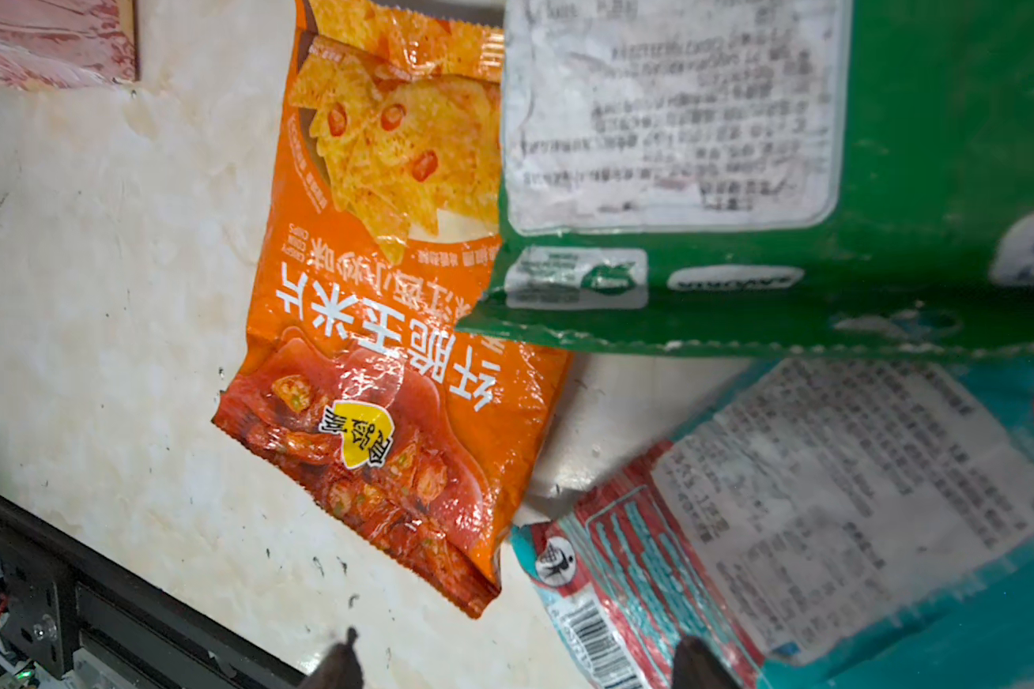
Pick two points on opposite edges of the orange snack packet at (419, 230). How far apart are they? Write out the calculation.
True span ≈ 15.3 cm
Edges: (363, 536), (458, 22)
Span in the image = √((458 - 363)² + (536 - 22)²) = 523 px
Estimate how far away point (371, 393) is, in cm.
17.9
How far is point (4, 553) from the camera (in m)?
0.340
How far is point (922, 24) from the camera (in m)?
0.077
